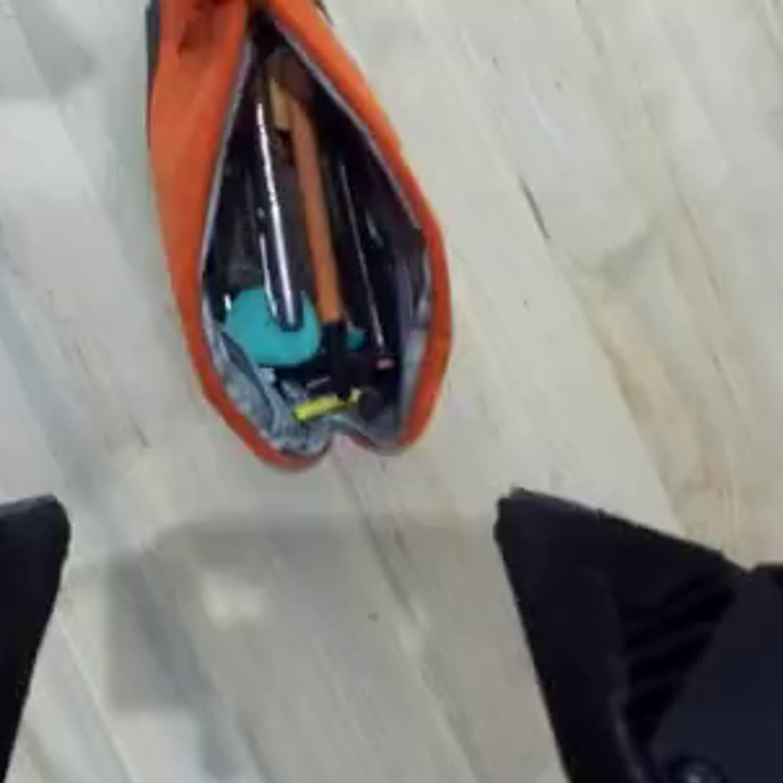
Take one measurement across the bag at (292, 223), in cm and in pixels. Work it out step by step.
Actual size ~ 10.0 cm
Edge pixels: (161, 245), (427, 201)
Apparent size = sqrt((427 - 161)**2 + (245 - 201)**2) = 270 px
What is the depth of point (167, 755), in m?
0.436
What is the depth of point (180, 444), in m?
0.436
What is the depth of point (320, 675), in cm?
43.8
